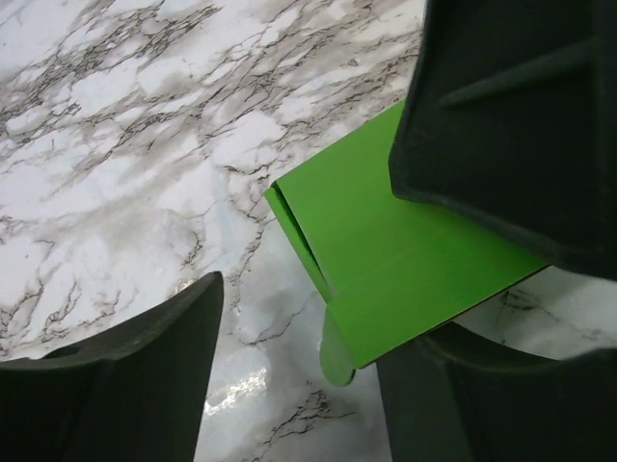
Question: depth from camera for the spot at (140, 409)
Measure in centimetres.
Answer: 7.8 centimetres.

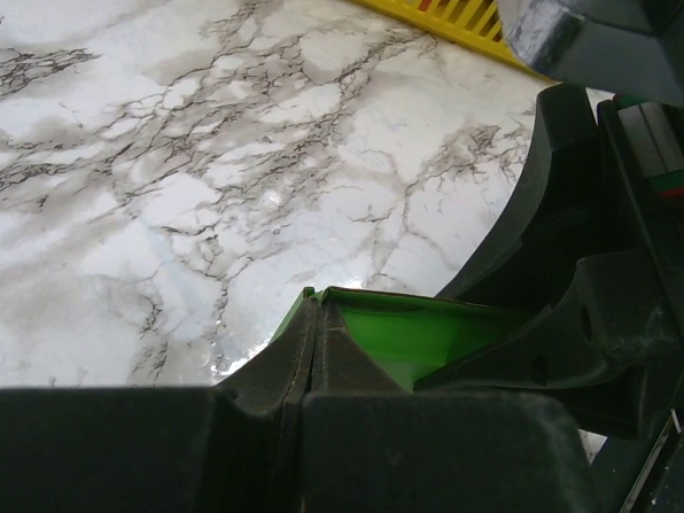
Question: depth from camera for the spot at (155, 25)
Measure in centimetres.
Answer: 31.1 centimetres.

